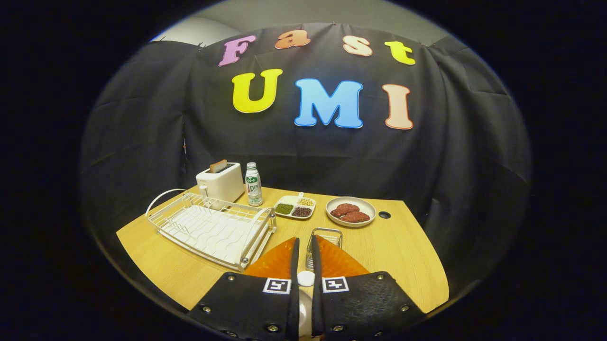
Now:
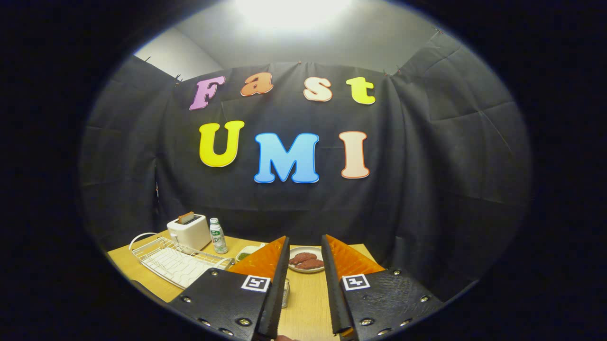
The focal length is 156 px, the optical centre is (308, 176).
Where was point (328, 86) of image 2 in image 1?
[367, 44]
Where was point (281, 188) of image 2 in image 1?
[322, 133]
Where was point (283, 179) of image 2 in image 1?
[326, 122]
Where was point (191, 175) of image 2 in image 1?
[223, 125]
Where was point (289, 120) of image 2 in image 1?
[330, 69]
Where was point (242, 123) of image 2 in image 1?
[279, 70]
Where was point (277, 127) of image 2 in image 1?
[318, 74]
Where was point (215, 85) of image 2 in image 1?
[245, 43]
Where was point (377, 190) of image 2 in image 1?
[419, 144]
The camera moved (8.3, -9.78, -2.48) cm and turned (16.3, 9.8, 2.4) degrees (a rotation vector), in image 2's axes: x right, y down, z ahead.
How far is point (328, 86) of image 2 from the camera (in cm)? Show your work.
In image 1: (367, 44)
Lens distortion: too large to triangulate
Depth by eye ≈ 83.9 cm
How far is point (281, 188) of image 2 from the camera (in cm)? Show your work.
In image 1: (322, 133)
Lens distortion: too large to triangulate
Depth by eye ≈ 82.9 cm
